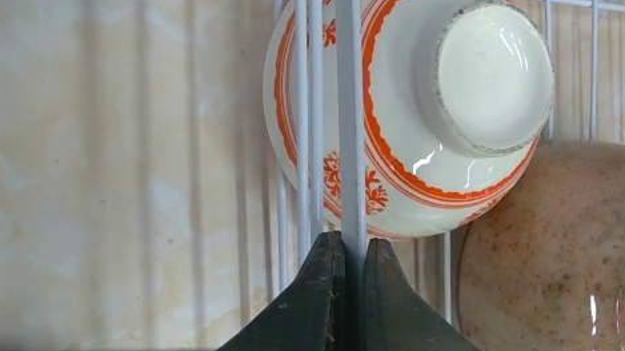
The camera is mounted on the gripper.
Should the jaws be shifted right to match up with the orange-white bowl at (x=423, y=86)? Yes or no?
yes
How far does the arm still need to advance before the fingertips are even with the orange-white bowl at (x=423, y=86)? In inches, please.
roughly 2.0 inches
